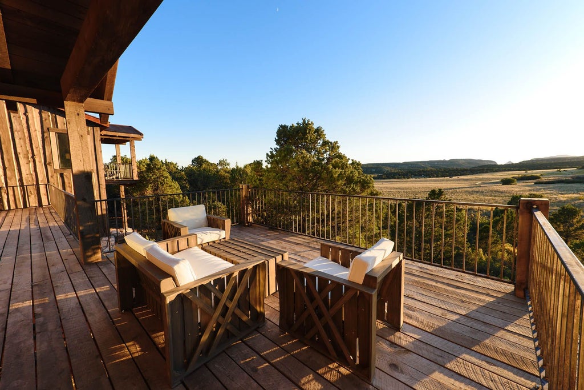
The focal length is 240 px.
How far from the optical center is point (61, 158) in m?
7.00

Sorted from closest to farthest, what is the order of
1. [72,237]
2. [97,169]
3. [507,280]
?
[507,280] → [72,237] → [97,169]

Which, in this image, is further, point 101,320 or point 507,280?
point 507,280

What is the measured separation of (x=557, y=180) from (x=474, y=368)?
34.8m

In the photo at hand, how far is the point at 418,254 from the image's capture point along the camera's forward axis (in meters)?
18.3

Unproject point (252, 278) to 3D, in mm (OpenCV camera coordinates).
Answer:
(-347, 728, 2100)

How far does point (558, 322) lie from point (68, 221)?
8.33 meters

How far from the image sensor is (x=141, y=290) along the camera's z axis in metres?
2.52

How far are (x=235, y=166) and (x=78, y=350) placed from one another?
33.8m

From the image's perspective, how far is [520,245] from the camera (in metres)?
2.54

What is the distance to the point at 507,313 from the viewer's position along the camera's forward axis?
2.29m

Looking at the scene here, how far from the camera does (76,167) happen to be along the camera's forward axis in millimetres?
3549

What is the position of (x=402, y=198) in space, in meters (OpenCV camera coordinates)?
(1.68, 0.06, 3.65)

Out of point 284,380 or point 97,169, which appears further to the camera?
point 97,169

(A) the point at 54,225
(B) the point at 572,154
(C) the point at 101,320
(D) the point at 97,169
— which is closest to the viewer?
(C) the point at 101,320

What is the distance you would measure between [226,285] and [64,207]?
6.84 meters

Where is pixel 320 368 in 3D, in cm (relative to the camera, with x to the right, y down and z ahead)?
(20, 122, 170)

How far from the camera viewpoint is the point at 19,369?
1719 millimetres

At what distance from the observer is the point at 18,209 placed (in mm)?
8469

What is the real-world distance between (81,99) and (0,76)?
0.87 m

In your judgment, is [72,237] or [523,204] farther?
[72,237]

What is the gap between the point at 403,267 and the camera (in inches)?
81.0

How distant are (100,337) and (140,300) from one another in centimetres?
49
